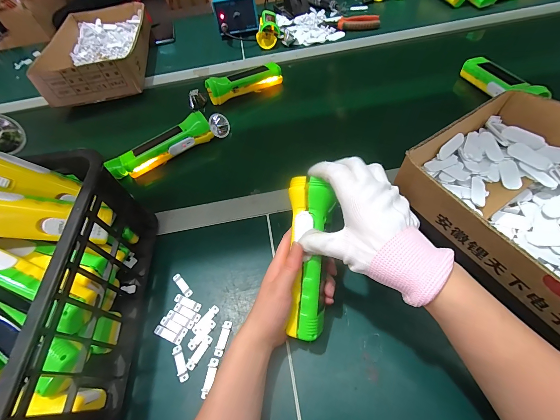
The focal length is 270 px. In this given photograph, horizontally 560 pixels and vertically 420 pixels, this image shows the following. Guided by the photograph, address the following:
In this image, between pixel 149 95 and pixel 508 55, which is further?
pixel 508 55

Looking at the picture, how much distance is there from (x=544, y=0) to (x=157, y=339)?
1.190 metres

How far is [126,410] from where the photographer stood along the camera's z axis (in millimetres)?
274

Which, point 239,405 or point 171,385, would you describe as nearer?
point 239,405

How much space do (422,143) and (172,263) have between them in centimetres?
35.7

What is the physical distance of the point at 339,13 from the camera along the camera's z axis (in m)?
0.794

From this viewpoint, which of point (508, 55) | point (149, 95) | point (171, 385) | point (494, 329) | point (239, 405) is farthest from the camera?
point (508, 55)

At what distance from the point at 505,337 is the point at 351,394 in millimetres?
155

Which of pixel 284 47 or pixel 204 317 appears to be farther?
pixel 284 47

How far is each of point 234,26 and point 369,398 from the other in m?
0.877

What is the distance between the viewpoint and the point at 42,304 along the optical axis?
0.206 meters

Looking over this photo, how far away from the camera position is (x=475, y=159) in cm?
36.2

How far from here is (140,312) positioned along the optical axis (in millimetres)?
327

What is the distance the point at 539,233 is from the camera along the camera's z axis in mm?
327

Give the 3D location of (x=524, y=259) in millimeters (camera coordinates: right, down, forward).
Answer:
(219, 45, 239)

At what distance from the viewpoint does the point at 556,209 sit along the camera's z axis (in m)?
0.333

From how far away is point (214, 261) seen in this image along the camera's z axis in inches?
14.46

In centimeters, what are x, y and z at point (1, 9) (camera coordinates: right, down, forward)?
(-172.9, -124.7, 165.4)

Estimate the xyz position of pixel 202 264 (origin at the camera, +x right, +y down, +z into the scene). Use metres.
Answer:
(-0.106, 0.075, 0.366)

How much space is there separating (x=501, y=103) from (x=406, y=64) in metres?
0.679

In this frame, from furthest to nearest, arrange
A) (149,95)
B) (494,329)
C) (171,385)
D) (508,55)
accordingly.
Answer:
(508,55)
(149,95)
(171,385)
(494,329)

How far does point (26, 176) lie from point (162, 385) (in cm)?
26.6

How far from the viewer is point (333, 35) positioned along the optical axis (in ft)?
2.313
